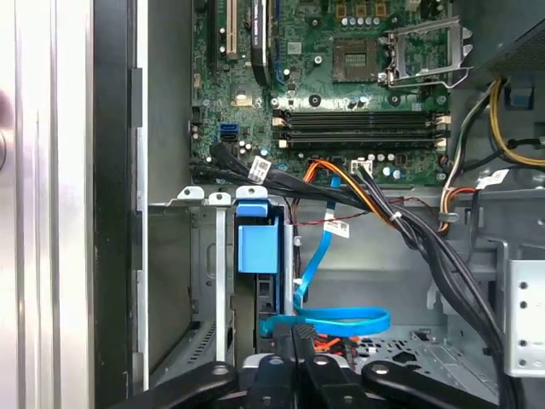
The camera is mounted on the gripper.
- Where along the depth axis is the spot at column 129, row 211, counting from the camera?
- About 17.6 centimeters
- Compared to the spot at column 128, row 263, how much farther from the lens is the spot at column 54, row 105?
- About 18.6 centimeters
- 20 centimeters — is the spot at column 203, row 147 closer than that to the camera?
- No
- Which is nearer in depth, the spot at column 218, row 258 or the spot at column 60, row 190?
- The spot at column 218, row 258
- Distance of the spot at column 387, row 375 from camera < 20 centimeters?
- Yes
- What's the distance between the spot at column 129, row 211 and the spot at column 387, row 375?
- About 14.1 centimeters
